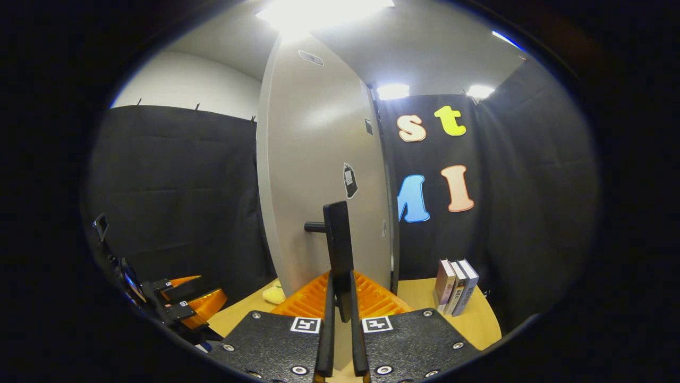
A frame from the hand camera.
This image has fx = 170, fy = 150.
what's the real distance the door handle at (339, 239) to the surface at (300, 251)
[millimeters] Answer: approx. 35 mm
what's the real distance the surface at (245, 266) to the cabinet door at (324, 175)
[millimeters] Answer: approx. 1446 mm
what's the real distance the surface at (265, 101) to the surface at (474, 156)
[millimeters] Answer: approx. 1099 mm
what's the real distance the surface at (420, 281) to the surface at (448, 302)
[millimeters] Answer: approx. 319 mm
